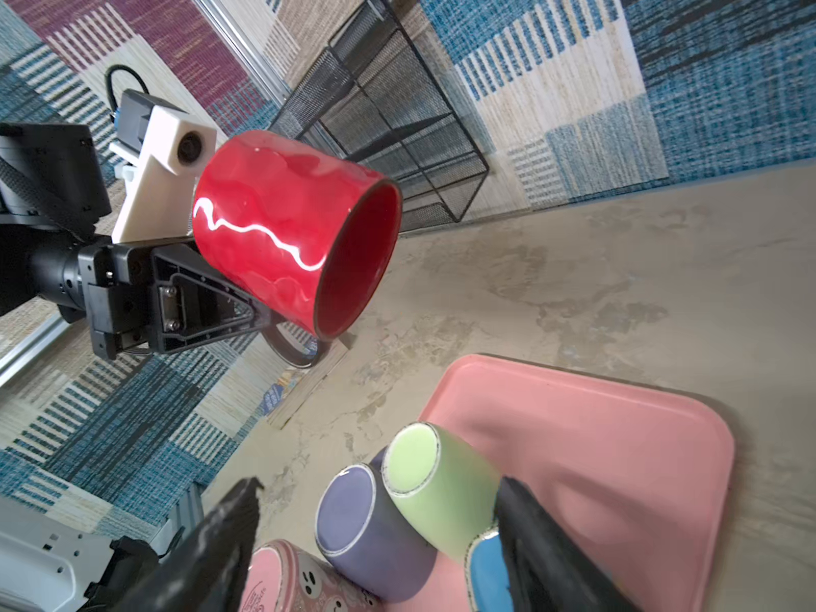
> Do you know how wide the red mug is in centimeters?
approximately 7.5 centimeters
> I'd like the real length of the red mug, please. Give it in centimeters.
approximately 11.1 centimeters
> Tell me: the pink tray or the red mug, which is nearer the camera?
the red mug
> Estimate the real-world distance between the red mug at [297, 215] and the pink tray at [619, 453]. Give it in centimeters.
approximately 29.9 centimeters
